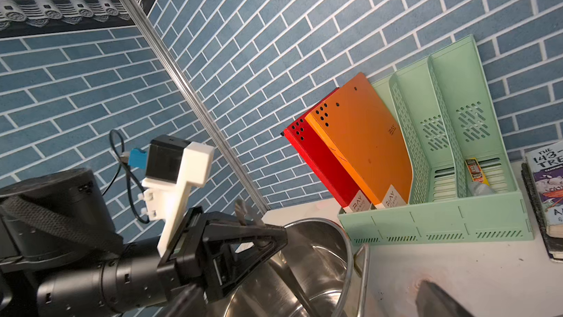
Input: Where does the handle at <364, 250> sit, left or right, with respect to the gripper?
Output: right
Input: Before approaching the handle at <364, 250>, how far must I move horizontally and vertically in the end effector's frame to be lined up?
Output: right 0.07 m, down 0.13 m
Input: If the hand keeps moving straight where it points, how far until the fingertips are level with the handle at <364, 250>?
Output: 0.15 m
